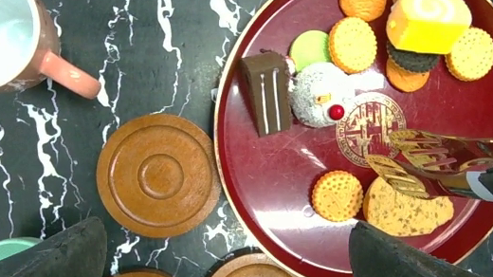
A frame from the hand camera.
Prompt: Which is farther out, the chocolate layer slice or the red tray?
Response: The red tray.

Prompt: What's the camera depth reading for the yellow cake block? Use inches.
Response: Roughly 13.0 in.

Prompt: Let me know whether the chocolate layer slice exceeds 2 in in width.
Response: Nope.

